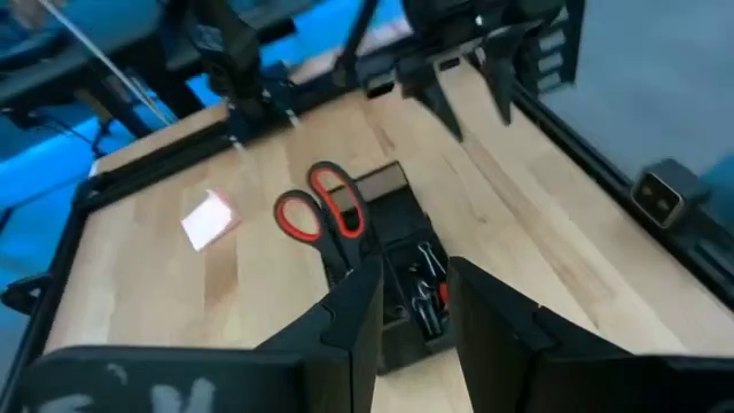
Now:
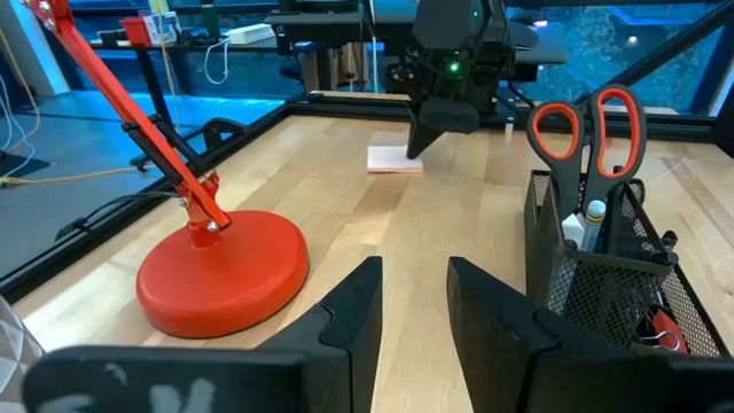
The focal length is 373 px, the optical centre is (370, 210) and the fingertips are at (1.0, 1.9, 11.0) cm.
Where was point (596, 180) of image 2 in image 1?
[347, 242]
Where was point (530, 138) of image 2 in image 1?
[284, 225]
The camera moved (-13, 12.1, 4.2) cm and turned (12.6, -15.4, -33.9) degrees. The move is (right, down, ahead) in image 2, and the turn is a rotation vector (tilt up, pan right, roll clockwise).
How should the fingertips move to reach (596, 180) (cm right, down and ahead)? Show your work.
Match in image 1: (347, 242)
Lens distortion: small
With the camera's turn undone = (347, 242) rotated by (-12.6, 15.4, 33.9) degrees = (404, 334)
Disparity in x = 404 − 596 = -192 px
Pixels from centre = 404 − 370 = 34 px
Depth = (focal length × move right − pixels from centre × move ahead) / disparity = (373 × (-13) − 34 × 4.2) / (-192) = (-4849 − 142.8) / (-192) = -4991.8 / (-192) = 26.0 cm
Right of the camera ≈ 16.0 cm
Down from the camera ≈ -2.1 cm
From the fingertips = (right, down, depth) − fingertips = (16.0, -2.1, 26.0) − (1.0, 1.9, 11.0) = (15.0, -4.0, 15.0) cm
Would the fingertips close on that exact spot? no
